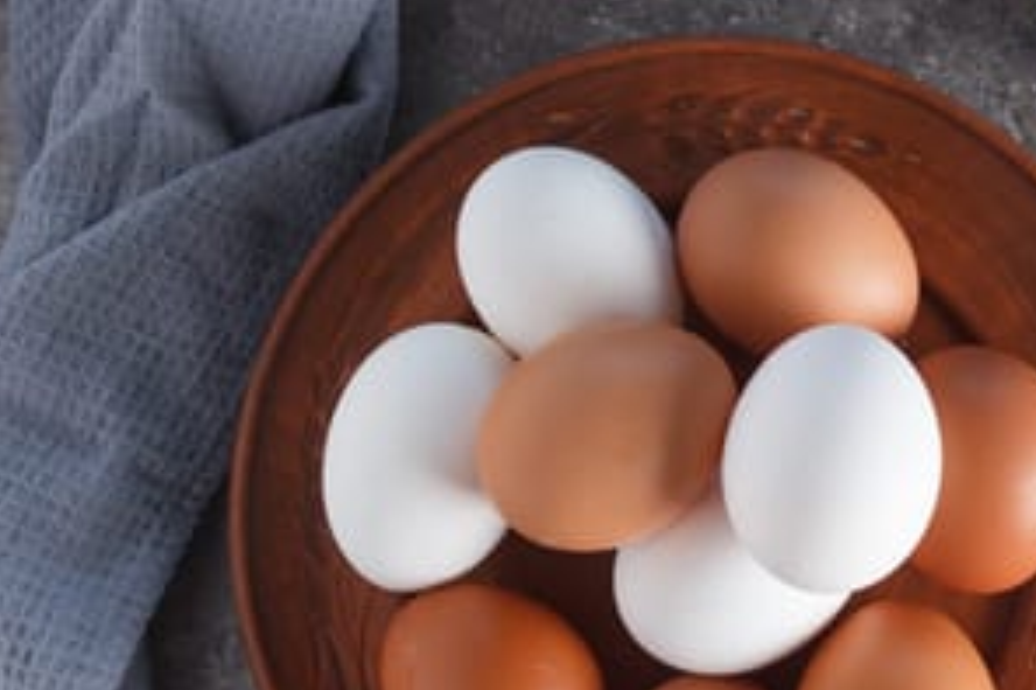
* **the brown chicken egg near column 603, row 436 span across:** 4.4 centimetres
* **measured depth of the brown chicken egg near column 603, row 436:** 59.7 centimetres
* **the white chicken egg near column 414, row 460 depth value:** 61.4 centimetres
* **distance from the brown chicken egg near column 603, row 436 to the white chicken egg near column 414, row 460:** 4.5 centimetres
